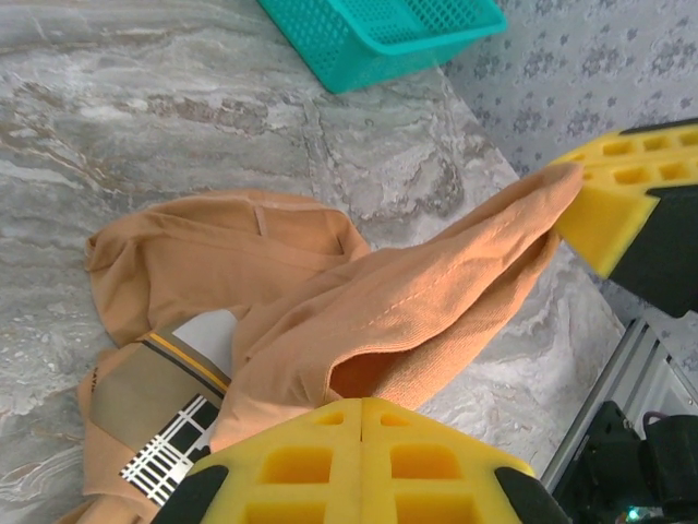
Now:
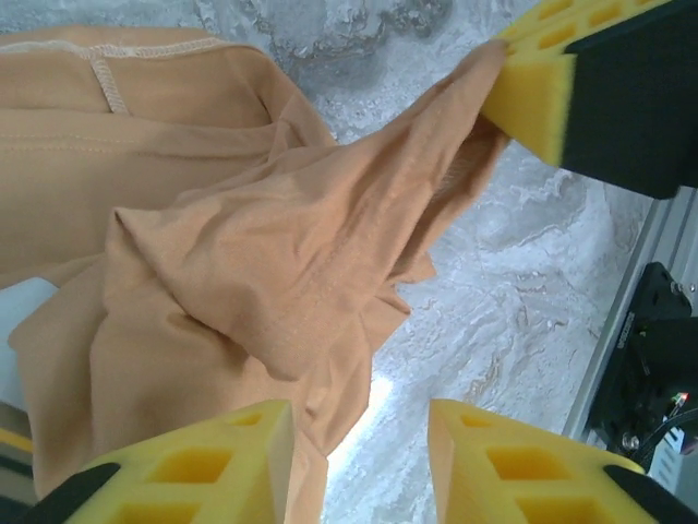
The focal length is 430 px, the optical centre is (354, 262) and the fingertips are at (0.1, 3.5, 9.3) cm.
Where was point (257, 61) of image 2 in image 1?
[341, 219]
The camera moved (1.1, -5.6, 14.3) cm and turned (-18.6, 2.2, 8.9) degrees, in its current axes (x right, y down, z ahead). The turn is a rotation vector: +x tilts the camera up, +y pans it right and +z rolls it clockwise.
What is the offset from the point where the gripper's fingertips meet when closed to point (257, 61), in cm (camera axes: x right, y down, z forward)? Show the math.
Match in image 1: (341, 219)
Lens distortion: small
Corrected for the turn = (341, 219) rotated by (18.6, -2.2, -8.9) degrees = (304, 72)
Parallax in x = 304 - 257 = 47 px
Pixels from centre = 304 - 354 = -50 px
Depth = (focal length × move right - pixels from centre × move ahead) / parallax = (430 × 1.1 - (-50) × 14.3) / 47 = (473 - (-715)) / 47 = 1188 / 47 = 25.3 cm
Right of the camera = (x - centre x) × depth / focal length = (257 - 354) × 25.3 / 430 = -5.7 cm
Down from the camera = (y - centre y) × depth / focal length = (61 - 262) × 25.3 / 430 = -11.8 cm
From the fingertips = (right, down, depth) - fingertips = (-5.7, -11.8, 25.3) - (0.1, 3.5, 9.3) = (-5.8, -15.3, 16.0) cm
Is that point where the fingertips would close? no
